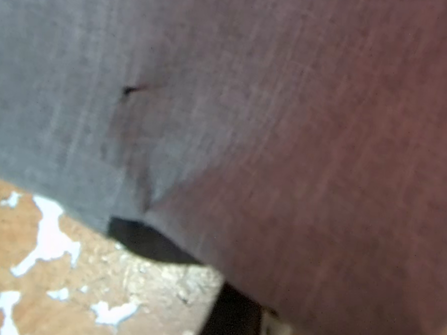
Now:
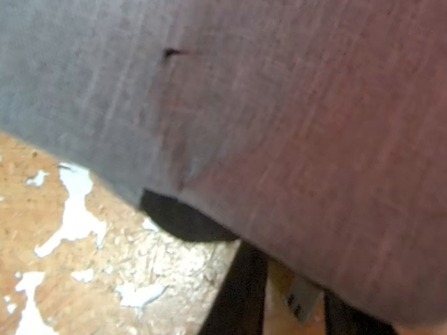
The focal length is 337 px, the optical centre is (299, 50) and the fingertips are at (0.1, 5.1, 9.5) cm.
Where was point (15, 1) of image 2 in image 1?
out of view
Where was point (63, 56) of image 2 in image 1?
[23, 93]
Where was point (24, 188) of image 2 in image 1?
out of view
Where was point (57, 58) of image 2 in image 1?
[18, 96]
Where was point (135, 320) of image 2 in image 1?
out of view
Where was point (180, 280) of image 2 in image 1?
[153, 299]
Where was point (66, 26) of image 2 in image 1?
[25, 64]
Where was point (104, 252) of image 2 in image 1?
[78, 271]
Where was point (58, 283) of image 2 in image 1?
[35, 301]
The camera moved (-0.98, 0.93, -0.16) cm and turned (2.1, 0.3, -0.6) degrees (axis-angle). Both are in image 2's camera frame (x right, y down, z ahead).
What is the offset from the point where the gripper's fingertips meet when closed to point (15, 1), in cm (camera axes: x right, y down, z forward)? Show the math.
Same point in image 1: out of view, so can't triangulate
Depth by eye: about 7.7 cm
Right of the camera = (x - centre x) * depth / focal length = (15 - 299) * 7.7 / 337 = -6.5 cm
Down from the camera = (y - centre y) * depth / focal length = (1 - 50) * 7.7 / 337 = -1.1 cm
From the fingertips = (right, down, depth) - fingertips = (-6.5, -1.1, 7.7) - (0.1, 5.1, 9.5) = (-6.6, -6.2, -1.8) cm
If I closed now, would that point be between the fingertips? no
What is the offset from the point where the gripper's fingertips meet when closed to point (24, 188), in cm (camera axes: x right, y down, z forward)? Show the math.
Same point in image 1: out of view, so can't triangulate
Depth by eye: about 10.7 cm
Right of the camera: about -8.8 cm
Down from the camera: about 4.1 cm
From the fingertips = (right, down, depth) - fingertips = (-8.8, 4.1, 10.7) - (0.1, 5.1, 9.5) = (-8.9, -1.0, 1.2) cm
If I closed now, would that point be between the fingertips? no
